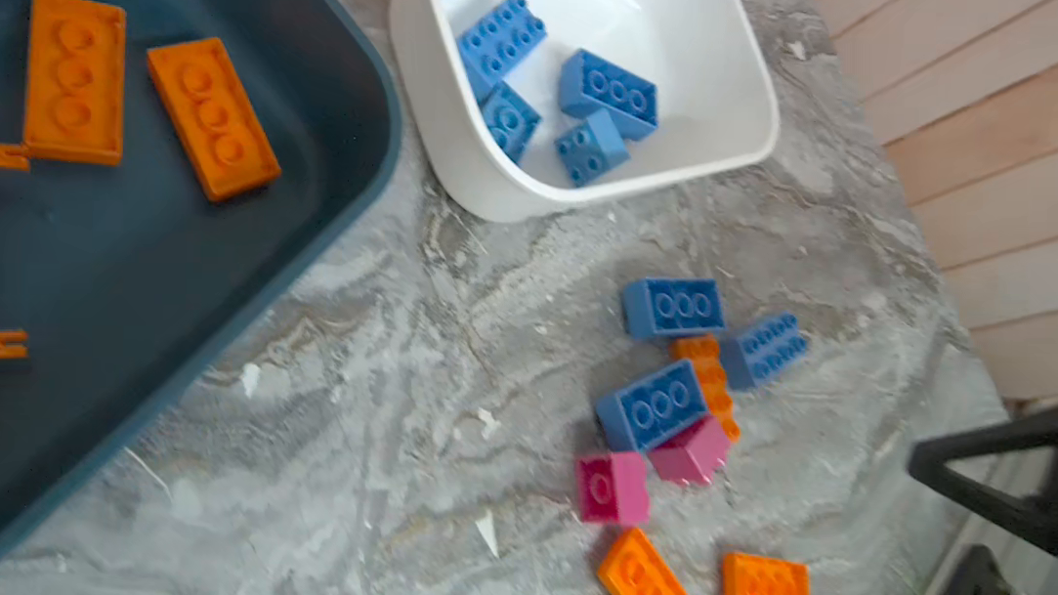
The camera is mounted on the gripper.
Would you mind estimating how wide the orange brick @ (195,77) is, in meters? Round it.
approx. 0.03 m
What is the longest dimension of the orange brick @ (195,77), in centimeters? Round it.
approx. 7 cm
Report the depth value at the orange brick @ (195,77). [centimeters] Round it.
approx. 29 cm
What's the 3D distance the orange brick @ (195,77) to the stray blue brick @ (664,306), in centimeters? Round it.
approx. 28 cm
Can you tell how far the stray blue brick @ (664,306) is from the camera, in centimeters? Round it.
approx. 40 cm
